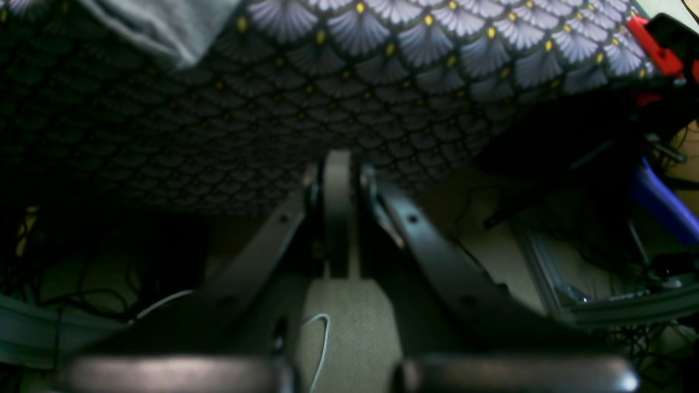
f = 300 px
what depth is the surface at (507, 87) at
No need to be exact. 19 centimetres.
Tell me the distance from the viewpoint to the surface at (209, 274). No need to be exact. 76 centimetres.
Checking: how far is the surface at (343, 302) from the surface at (667, 316)? No need to be exact. 72 centimetres.
What distance separates the surface at (485, 126) from the surface at (209, 274)? No need to be exact. 73 centimetres.
Need depth of the surface at (569, 31) from the camera. No need to be exact. 18 centimetres.
Which object, the surface at (485, 126) or the surface at (667, 316), has more distance to the camera? The surface at (667, 316).
Depth reading at the surface at (343, 302)? No need to be exact. 81 centimetres.
Range to the surface at (308, 152)? No need to be exact. 34 centimetres.
